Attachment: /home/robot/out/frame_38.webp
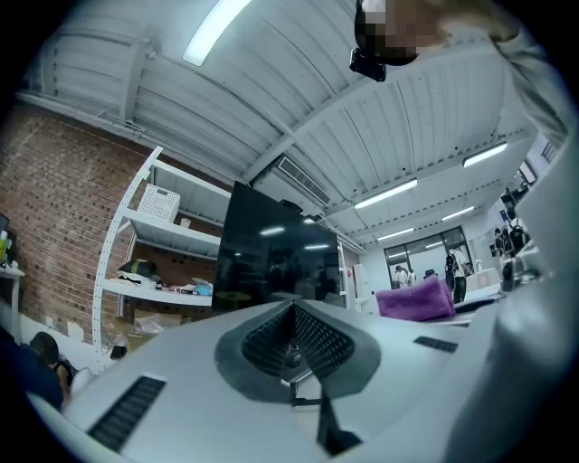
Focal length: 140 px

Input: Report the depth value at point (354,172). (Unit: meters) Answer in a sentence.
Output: Looking through the camera, point (354,172) is about 2.12 metres away.
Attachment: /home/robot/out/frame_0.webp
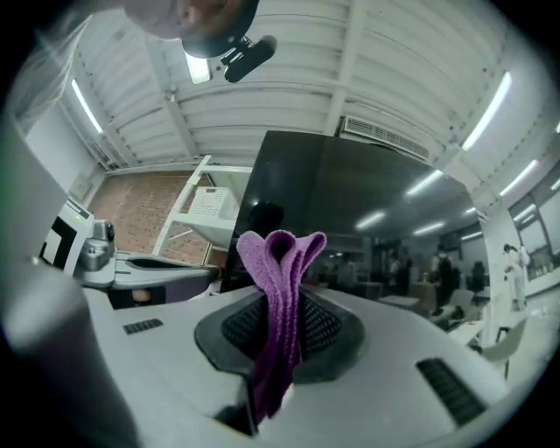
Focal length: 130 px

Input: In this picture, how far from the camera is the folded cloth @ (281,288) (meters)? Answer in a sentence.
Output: The depth of the folded cloth @ (281,288) is 0.09 metres.
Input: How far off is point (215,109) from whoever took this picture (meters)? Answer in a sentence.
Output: Point (215,109) is at a depth of 1.29 metres.
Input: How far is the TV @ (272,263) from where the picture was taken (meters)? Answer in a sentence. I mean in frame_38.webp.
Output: The TV @ (272,263) has a depth from the camera of 0.81 metres.
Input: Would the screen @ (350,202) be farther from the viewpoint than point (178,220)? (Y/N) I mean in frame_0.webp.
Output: N
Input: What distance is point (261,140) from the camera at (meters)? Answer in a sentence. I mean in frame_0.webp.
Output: The camera sees point (261,140) at a depth of 1.67 metres.
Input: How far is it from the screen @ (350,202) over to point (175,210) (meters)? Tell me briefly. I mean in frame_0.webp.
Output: Straight-line distance, the screen @ (350,202) to point (175,210): 0.97 metres.
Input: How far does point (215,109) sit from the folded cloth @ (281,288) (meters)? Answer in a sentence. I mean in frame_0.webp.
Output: A straight line from the folded cloth @ (281,288) to point (215,109) would be 2.10 metres long.
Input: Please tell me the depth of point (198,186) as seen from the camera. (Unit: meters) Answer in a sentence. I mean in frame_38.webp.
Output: Point (198,186) lies at roughly 0.96 metres from the camera.
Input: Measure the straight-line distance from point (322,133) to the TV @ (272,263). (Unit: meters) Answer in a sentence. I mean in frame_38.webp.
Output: Measured point to point, point (322,133) and the TV @ (272,263) are 1.74 metres apart.
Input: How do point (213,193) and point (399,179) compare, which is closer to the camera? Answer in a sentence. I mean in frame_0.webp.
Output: For point (213,193) versus point (399,179), closer to the camera is point (399,179).
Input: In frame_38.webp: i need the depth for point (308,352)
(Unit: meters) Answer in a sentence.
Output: The estimated depth of point (308,352) from the camera is 0.08 metres.
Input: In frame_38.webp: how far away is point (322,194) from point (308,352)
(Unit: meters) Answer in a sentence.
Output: Measured point to point, point (308,352) and point (322,194) are 2.44 metres apart.
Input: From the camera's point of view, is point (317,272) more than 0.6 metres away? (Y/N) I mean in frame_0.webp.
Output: N
